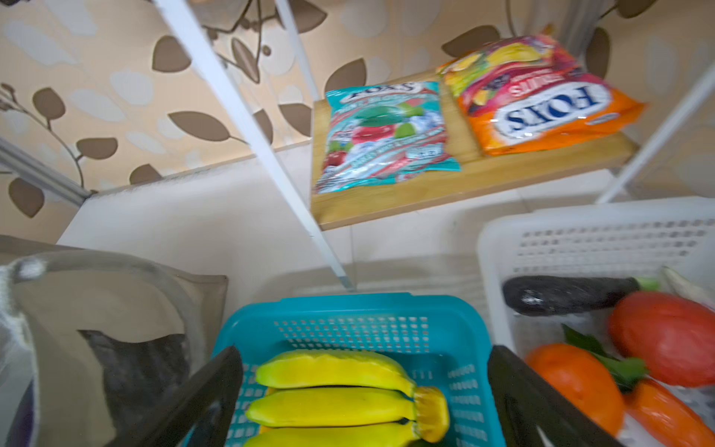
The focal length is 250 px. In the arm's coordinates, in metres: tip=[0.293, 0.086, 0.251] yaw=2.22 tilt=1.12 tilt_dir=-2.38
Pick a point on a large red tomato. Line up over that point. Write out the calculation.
Large red tomato: at (661, 328)
Spot straight below the gripper: (405, 395)
Error right in the image ≈ 0.222 m
Error up in the image ≈ 0.038 m
Image right, in the arm's axes = (cos(yaw), sin(yaw)) = (cos(2.22), sin(2.22)) = (-0.605, 0.797)
Image up, in the arm's axes = (-sin(yaw), cos(yaw)) = (-0.797, -0.605)
Move = error right × image right + error up × image up = 0.222 × (-0.605, 0.797) + 0.038 × (-0.797, -0.605) = (-0.165, 0.154) m
New position = tip + move = (0.293, 0.086) + (-0.165, 0.154) = (0.128, 0.240) m
Length of the move = √((-0.165)² + 0.154²) = 0.226 m
Lined up already (within 0.02 m)? 0.226 ≥ 0.02, so no
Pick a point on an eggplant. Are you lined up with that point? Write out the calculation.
Eggplant: at (540, 295)
Spot straight below the gripper: (405, 395)
Error right in the image ≈ 0.152 m
Error up in the image ≈ 0.081 m
Image right, in the arm's axes = (cos(yaw), sin(yaw)) = (cos(2.22), sin(2.22)) = (-0.605, 0.797)
Image up, in the arm's axes = (-sin(yaw), cos(yaw)) = (-0.797, -0.605)
Move = error right × image right + error up × image up = 0.152 × (-0.605, 0.797) + 0.081 × (-0.797, -0.605) = (-0.157, 0.072) m
New position = tip + move = (0.293, 0.086) + (-0.157, 0.072) = (0.136, 0.158) m
Length of the move = √((-0.157)² + 0.072²) = 0.173 m
Lined up (within 0.02 m)? 0.173 ≥ 0.02, so no
